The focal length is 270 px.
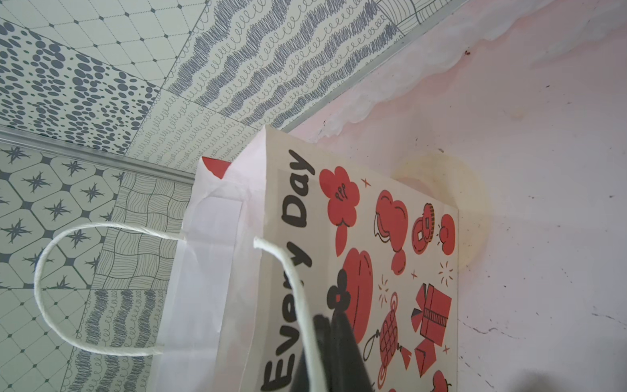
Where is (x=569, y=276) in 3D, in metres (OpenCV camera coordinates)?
(0.228, 0.067, 0.233)

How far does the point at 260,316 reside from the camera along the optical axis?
0.128 m

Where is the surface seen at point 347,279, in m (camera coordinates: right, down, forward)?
(0.023, 0.050, 0.182)

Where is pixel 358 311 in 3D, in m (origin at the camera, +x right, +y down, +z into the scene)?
(0.031, 0.072, 0.188)

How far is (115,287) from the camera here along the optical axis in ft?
2.549

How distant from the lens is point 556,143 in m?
0.253

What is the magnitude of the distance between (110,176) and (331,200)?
89.8 cm

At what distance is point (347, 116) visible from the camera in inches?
19.60

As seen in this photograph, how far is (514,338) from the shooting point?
257mm

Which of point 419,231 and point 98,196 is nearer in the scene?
point 419,231

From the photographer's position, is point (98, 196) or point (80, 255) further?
point (98, 196)

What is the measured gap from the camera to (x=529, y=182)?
0.266m

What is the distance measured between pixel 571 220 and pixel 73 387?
99.0 centimetres

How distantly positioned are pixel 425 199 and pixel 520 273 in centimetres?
11.4

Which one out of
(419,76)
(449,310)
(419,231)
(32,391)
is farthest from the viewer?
(32,391)

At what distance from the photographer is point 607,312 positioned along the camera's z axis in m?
0.213

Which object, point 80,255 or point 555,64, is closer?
point 555,64

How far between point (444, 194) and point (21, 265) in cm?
92.2

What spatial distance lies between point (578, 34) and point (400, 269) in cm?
29.1

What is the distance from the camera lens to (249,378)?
0.124 m

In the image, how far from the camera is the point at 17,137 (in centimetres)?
70.2

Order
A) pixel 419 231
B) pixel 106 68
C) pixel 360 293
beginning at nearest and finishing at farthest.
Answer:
pixel 360 293 < pixel 419 231 < pixel 106 68

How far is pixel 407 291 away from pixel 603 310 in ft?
0.517
